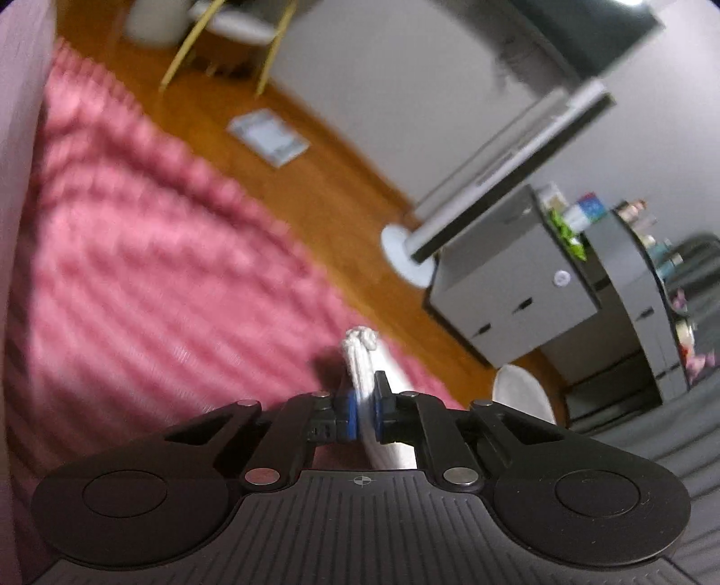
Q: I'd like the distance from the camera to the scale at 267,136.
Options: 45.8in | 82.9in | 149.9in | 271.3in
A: 45.8in
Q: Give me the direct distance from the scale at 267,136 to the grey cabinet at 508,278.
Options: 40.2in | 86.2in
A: 40.2in
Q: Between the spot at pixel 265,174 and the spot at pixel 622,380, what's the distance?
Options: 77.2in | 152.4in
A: 77.2in
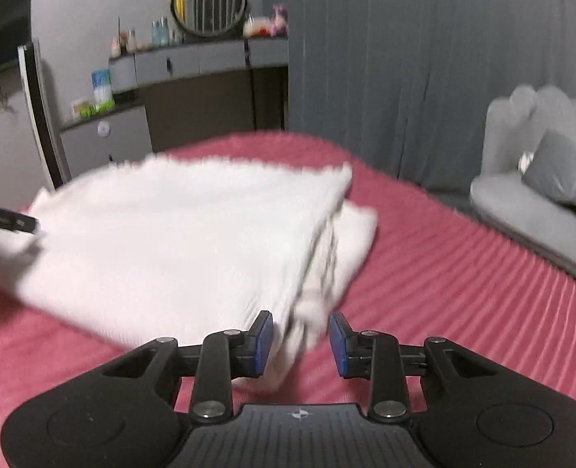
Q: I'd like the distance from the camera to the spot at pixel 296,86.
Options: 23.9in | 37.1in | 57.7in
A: 57.7in
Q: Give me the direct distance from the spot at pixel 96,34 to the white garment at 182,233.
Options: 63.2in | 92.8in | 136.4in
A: 63.2in
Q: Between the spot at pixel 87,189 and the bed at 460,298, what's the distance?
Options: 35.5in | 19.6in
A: 19.6in
